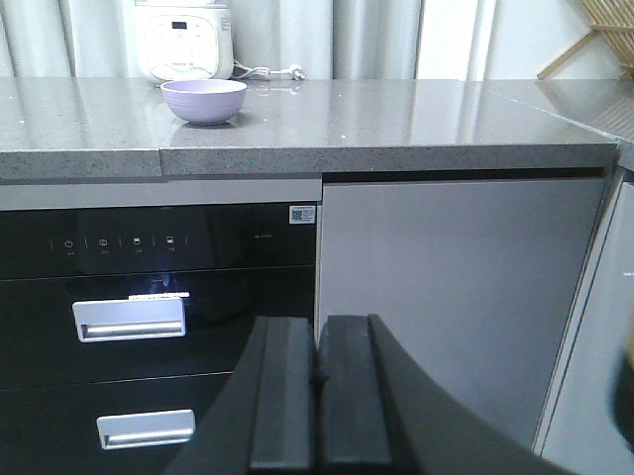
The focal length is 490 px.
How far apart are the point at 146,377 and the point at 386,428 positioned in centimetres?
84.0

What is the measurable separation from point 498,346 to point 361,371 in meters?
0.906

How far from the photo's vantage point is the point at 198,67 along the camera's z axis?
1047 millimetres

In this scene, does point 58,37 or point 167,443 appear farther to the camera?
point 58,37

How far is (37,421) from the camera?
83.3cm

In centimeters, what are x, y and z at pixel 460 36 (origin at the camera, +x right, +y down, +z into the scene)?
(36.5, -47.8, 126.9)

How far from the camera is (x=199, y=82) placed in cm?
83.9

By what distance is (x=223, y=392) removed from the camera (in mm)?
85

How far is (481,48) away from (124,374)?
1124mm

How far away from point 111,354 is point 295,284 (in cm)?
32.0

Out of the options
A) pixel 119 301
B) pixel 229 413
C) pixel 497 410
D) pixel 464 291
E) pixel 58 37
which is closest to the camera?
pixel 229 413

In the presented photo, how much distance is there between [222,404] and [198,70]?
105.7 cm

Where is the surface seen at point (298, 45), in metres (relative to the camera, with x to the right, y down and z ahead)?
(-0.048, -0.446, 1.241)

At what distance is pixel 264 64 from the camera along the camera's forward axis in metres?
1.246

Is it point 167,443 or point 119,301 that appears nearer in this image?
point 119,301

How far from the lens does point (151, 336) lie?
2.607 feet

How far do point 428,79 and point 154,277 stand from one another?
2.965ft

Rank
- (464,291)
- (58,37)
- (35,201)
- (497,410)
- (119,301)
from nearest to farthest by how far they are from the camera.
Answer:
1. (35,201)
2. (119,301)
3. (464,291)
4. (497,410)
5. (58,37)

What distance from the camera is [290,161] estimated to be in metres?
0.691

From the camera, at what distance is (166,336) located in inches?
31.47

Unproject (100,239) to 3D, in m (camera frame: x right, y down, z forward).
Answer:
(-0.317, 0.027, 0.718)

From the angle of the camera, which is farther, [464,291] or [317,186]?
[464,291]

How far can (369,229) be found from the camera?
76.3 cm
